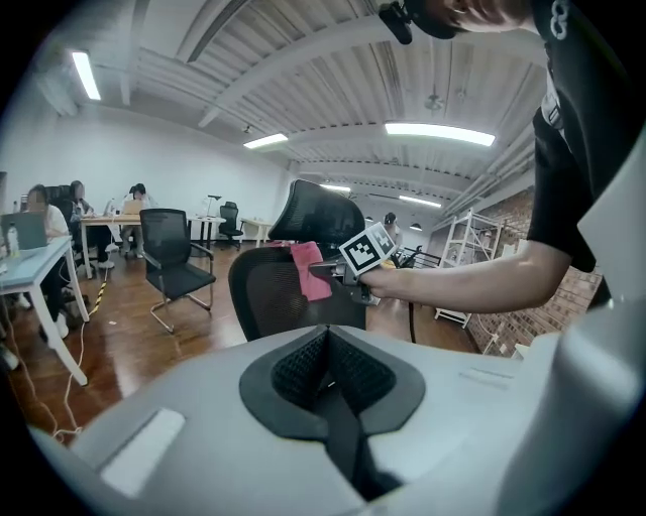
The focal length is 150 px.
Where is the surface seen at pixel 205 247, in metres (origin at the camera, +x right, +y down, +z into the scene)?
(-2.607, -0.183, 2.827)

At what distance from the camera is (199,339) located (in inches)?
37.22

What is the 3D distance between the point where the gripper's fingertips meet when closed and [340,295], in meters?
0.38

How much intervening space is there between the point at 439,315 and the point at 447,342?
0.78 m

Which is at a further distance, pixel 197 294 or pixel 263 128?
pixel 263 128

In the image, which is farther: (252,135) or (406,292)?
(252,135)

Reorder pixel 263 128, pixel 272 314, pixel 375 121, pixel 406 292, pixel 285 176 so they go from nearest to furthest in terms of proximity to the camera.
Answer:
1. pixel 406 292
2. pixel 272 314
3. pixel 375 121
4. pixel 263 128
5. pixel 285 176

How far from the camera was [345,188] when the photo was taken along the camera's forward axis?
15.383ft

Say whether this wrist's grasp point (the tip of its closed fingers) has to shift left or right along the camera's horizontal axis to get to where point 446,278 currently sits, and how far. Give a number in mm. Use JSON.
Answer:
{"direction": "right", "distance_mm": 201}

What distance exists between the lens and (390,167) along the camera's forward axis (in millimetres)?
3247

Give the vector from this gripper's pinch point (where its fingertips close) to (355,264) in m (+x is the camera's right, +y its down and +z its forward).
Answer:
(0.048, -0.037, 0.168)

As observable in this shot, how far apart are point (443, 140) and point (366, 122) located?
1.23 m

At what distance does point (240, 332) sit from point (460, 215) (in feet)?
16.95

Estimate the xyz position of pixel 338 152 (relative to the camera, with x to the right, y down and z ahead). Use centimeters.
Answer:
(33.0, -256.0, 335.2)

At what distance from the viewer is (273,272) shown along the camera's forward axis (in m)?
0.33

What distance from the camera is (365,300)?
0.32 meters

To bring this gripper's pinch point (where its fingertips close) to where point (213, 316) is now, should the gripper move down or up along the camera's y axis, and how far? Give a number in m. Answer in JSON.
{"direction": "down", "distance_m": 0.545}

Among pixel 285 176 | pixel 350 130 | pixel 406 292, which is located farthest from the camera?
pixel 285 176

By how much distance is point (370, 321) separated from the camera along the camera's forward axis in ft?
5.97

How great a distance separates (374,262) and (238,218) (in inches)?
164.45

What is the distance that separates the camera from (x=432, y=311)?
2.35 m

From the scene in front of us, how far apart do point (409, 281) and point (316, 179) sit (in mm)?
5325

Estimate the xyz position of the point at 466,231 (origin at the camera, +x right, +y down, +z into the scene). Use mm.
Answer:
(2191, -381, 1851)

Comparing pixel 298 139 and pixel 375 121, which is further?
pixel 298 139

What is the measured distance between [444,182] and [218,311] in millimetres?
4549

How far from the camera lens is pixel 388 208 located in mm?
4548

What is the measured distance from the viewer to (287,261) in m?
0.36
